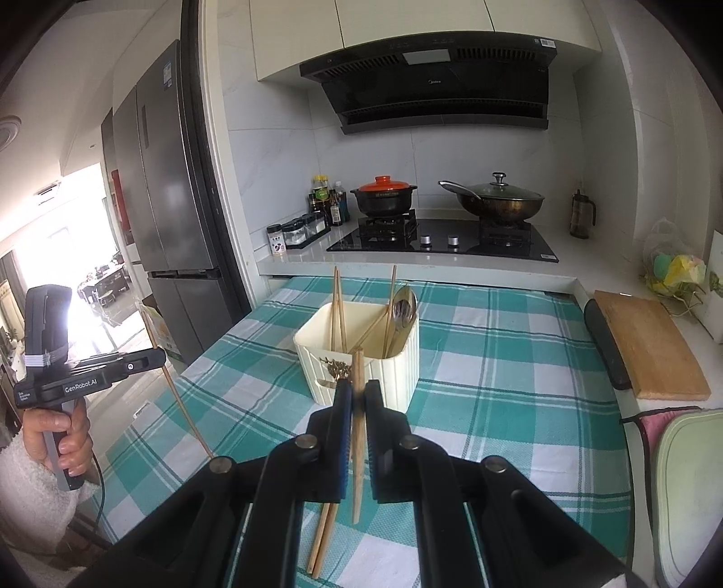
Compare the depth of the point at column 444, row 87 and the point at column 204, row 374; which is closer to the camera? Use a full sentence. In this photo, of the point at column 444, row 87 and the point at column 204, row 374, the one closer to the camera is the point at column 204, row 374.
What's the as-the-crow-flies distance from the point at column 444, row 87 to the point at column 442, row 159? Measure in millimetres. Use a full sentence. The actual distance between the point at column 444, row 87 and the point at column 442, row 159 is close to 346 millimeters.
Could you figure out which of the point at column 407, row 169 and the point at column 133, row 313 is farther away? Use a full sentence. In terms of distance to the camera, between the point at column 407, row 169 and the point at column 133, row 313 the larger belongs to the point at column 133, row 313.
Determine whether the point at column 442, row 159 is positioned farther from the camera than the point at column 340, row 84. Yes.
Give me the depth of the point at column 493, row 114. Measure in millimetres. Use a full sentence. The camera is separated from the point at column 493, row 114 by 774 millimeters.
